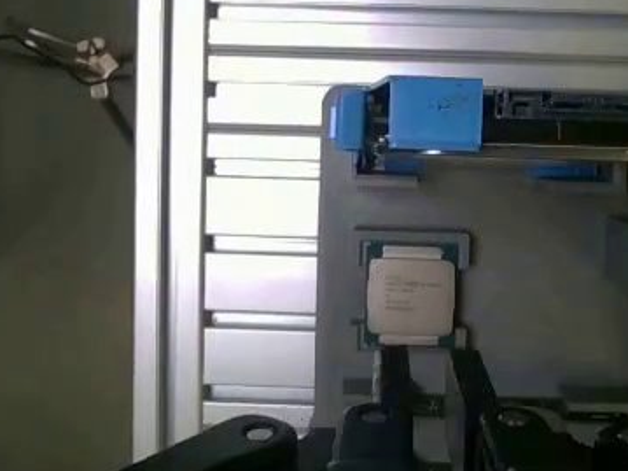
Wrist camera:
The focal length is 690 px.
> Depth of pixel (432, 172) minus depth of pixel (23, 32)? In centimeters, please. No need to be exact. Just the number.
-84
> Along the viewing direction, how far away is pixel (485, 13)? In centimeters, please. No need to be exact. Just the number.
34
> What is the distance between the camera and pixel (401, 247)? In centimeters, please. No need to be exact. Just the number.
34
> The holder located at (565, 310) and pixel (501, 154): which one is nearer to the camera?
pixel (501, 154)
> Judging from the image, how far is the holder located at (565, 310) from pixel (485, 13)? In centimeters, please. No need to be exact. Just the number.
16
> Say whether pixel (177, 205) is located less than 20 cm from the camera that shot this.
no
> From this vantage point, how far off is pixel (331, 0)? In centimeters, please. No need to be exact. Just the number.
34
